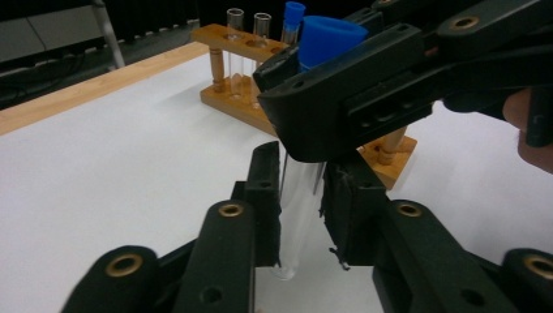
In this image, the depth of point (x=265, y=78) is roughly 8.7 centimeters.
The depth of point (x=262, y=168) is 8.6 centimeters.
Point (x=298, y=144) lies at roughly 7.7 centimeters from the camera.
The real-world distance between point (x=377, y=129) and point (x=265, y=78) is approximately 3.7 centimeters.
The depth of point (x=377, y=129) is 7.3 centimeters.
